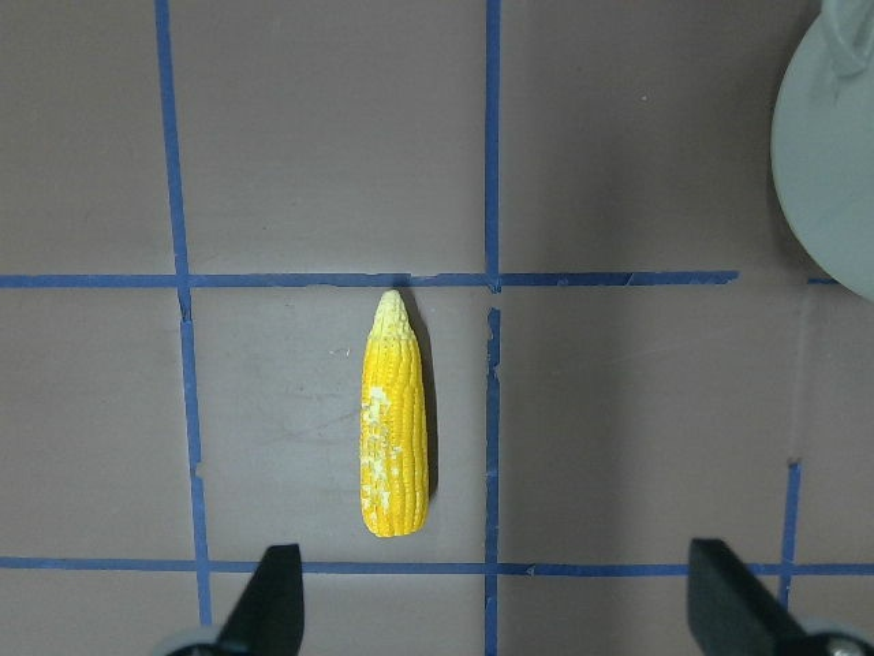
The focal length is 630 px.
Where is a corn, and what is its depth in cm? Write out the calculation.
Position in the image: (392, 392)
Opposite edges: (394, 290), (394, 536)
Apparent span = 536 - 290 = 246 px
Physical span ≈ 18.2 cm
Distance = focal length · physical span / apparent span = 630 · 18.2 / 246 = 46.6 cm
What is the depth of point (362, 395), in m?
0.47
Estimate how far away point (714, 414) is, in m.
0.49
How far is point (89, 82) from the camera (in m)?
0.46
